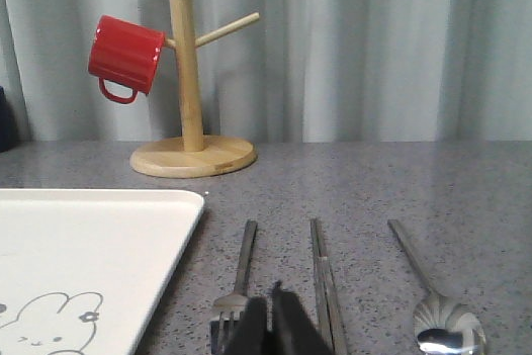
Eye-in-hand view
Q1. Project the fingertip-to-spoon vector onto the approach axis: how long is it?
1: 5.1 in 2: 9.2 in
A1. 1: 5.1 in

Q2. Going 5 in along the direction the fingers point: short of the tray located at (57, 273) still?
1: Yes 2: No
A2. 1: Yes

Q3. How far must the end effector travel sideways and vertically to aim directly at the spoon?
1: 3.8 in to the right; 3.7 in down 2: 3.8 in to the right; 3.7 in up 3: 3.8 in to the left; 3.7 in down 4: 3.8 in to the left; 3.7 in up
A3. 1: 3.8 in to the right; 3.7 in down

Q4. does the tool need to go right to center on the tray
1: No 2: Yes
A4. 1: No

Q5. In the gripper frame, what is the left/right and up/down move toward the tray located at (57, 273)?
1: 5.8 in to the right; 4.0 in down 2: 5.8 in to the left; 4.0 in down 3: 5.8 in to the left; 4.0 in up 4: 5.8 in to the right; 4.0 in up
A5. 2: 5.8 in to the left; 4.0 in down

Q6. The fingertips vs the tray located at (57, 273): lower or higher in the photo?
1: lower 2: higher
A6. 1: lower

